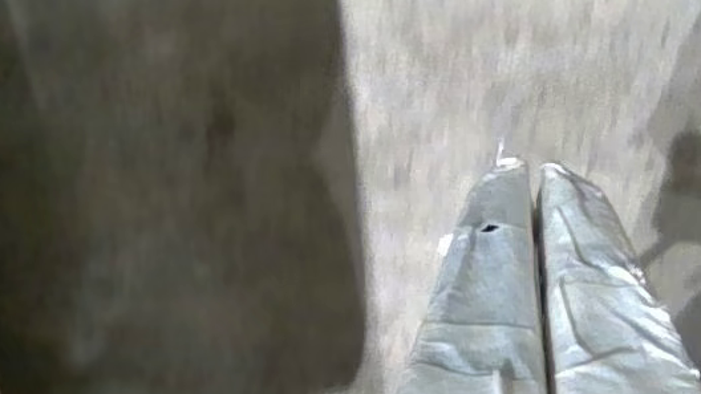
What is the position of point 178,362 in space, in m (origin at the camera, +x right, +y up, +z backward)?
(-0.098, -0.097, -0.510)

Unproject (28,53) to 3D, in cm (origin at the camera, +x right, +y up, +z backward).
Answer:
(-16.0, 7.1, -45.7)

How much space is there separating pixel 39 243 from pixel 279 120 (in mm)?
157

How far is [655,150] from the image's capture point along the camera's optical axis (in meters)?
0.419

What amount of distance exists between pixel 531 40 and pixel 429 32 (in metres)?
0.050

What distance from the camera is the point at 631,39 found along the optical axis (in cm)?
40.4

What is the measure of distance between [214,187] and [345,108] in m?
0.084

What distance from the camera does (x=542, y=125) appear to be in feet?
1.396

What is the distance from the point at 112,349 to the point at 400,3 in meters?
0.261

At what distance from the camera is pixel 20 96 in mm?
466

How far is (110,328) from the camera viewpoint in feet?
1.665

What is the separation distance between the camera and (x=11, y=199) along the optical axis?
488mm

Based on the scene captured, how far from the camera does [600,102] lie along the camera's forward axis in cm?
41.7

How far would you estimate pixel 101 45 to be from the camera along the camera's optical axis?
0.449 metres

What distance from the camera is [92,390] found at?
0.526m

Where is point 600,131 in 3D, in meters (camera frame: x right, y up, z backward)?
(0.125, 0.032, -0.421)

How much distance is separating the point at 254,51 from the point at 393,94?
0.072 m

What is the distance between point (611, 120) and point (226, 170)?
0.200 m
